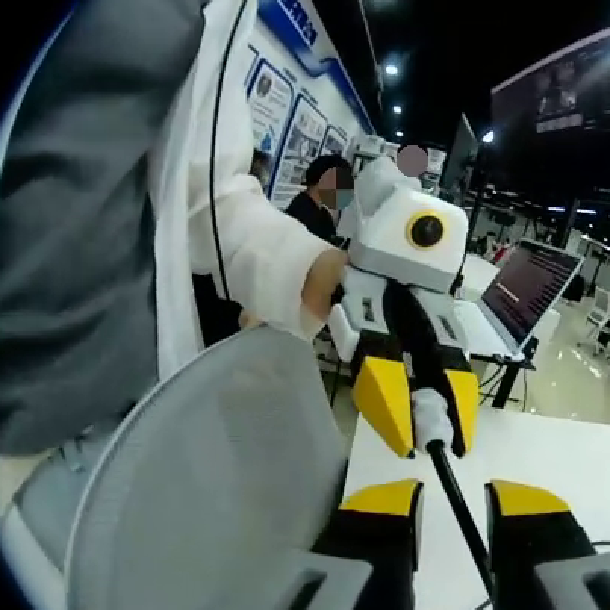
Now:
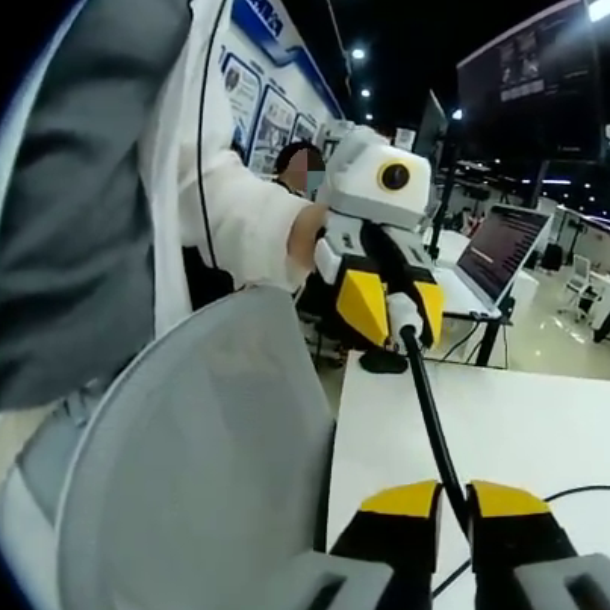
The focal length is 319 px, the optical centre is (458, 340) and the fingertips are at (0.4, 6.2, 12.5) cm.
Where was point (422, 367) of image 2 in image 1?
[450, 474]
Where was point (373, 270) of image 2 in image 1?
[396, 355]
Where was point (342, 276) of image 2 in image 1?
[359, 361]
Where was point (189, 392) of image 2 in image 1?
[196, 438]
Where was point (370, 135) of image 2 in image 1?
[398, 175]
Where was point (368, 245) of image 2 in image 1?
[392, 316]
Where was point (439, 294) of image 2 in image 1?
[472, 380]
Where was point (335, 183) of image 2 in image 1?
[358, 230]
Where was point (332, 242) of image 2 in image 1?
[349, 311]
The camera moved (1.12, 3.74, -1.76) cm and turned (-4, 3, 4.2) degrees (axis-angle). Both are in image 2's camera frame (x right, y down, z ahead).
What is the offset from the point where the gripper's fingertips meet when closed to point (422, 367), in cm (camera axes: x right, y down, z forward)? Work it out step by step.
Same point in image 1: (450, 474)
Lens distortion: too large to triangulate
Depth by eye ≈ 15.4 cm
Right of the camera = (x − centre x) × depth / focal length = (422 − 458) × 15.4 / 319 = -1.7 cm
Down from the camera = (y − centre y) × depth / focal length = (367 − 340) × 15.4 / 319 = 1.3 cm
Offset = (right, down, depth) − fingertips = (-1.7, 1.3, 15.4) − (0.4, 6.2, 12.5) = (-2.1, -4.9, 2.9) cm
Between the fingers? no
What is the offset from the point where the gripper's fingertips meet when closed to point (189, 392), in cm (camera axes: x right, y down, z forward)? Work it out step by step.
Same point in image 1: (196, 438)
Lens distortion: too large to triangulate
Depth by eye ≈ 19.3 cm
Right of the camera ≈ -22.4 cm
Down from the camera ≈ 4.4 cm
Offset = (right, down, depth) − fingertips = (-22.4, 4.4, 19.3) − (0.4, 6.2, 12.5) = (-22.8, -1.8, 6.8) cm
Between the fingers? no
